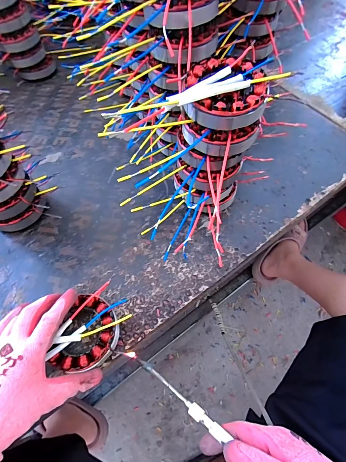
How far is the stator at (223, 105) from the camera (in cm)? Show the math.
Edges: (186, 85), (267, 85)
Real size ≈ 8.6 cm
Apparent size = 267 − 186 = 81 px
Focal length ≈ 270 px
Depth = focal length × real size / apparent size = 270 × 8.6 / 81 = 28.7 cm
